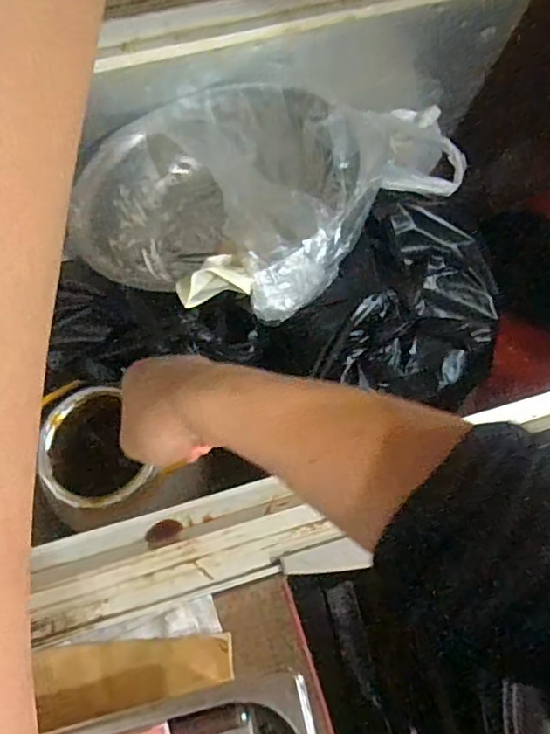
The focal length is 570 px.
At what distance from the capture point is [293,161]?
65.2 cm

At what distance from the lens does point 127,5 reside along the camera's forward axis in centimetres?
63.6

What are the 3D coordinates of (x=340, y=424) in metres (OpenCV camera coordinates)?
(0.031, 0.028, 0.277)

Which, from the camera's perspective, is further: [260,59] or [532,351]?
[532,351]

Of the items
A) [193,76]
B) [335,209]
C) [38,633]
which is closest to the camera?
[38,633]

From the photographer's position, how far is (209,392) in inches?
12.17

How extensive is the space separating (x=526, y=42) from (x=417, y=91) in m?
0.155

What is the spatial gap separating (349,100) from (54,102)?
91.7 cm

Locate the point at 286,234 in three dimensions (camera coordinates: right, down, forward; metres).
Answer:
(0.011, -0.127, 0.551)

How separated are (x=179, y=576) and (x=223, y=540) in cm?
4.3

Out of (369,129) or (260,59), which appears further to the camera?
(260,59)

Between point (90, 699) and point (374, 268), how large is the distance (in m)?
0.486

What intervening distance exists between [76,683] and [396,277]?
0.489m

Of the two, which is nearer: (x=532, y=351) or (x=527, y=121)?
(x=527, y=121)

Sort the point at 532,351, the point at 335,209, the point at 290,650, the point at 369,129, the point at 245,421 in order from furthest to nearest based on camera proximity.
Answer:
the point at 532,351, the point at 369,129, the point at 335,209, the point at 290,650, the point at 245,421

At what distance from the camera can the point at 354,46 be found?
0.831m

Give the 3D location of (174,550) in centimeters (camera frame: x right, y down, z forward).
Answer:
(-7.9, 14.5, 45.2)

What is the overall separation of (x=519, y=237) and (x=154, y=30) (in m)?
0.619

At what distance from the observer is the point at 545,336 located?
0.942m

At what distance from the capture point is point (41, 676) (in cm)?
44.5

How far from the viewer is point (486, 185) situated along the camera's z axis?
0.957 metres

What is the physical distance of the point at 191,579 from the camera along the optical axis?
446 mm

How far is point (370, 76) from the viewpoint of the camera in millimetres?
865
